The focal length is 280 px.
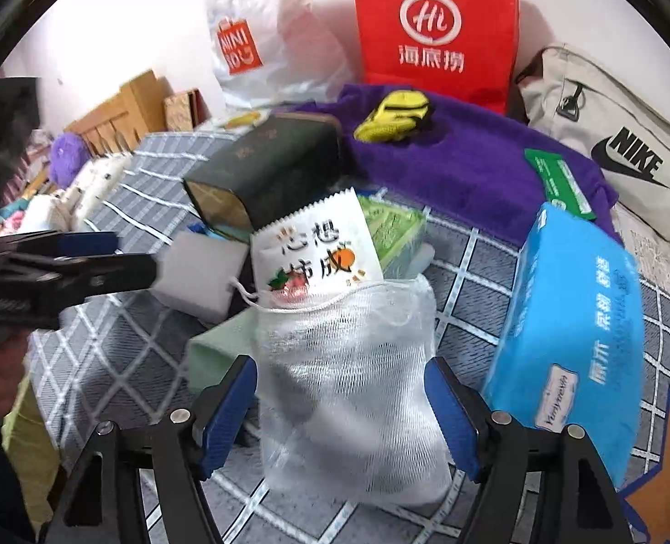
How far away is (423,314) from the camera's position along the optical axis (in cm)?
12.6

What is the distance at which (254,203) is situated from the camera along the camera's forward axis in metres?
0.176

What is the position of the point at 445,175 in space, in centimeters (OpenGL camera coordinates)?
(8.4, 7.5, -19.4)

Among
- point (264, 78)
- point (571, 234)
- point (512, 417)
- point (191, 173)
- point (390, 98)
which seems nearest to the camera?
point (512, 417)

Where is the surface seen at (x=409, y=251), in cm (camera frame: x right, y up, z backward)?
(4.3, 1.2, -15.7)

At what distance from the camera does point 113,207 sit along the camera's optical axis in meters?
0.296

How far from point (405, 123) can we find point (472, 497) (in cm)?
31.7

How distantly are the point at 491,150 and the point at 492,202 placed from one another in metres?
0.151

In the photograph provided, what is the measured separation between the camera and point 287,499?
10.8 centimetres

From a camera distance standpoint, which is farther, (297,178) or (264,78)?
(264,78)

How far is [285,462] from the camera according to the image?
0.391 ft

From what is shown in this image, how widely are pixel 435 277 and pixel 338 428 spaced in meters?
0.117

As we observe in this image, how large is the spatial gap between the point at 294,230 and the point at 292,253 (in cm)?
1.4

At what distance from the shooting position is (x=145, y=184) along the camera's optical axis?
12.56 inches

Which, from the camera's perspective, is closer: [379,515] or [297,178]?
[379,515]

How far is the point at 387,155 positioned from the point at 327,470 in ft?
0.740

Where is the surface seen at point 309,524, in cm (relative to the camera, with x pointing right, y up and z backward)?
(-1.4, -12.7, -9.9)

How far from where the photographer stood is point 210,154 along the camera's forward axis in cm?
31.2

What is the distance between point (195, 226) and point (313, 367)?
0.628ft

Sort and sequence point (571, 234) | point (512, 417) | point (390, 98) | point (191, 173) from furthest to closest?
point (390, 98) → point (191, 173) → point (571, 234) → point (512, 417)

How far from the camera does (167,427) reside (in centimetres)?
6.0

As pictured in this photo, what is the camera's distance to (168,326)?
0.176 m

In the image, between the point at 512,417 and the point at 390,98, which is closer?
the point at 512,417
